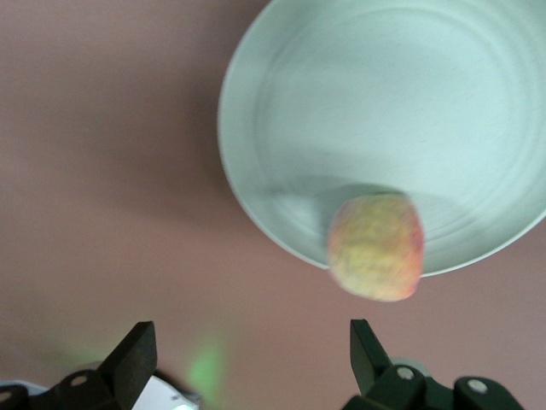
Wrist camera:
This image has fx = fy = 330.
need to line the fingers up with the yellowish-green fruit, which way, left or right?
right

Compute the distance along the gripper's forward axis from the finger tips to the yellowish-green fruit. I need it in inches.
2.3 inches

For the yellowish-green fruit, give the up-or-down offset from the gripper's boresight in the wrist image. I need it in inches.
1.0 inches up

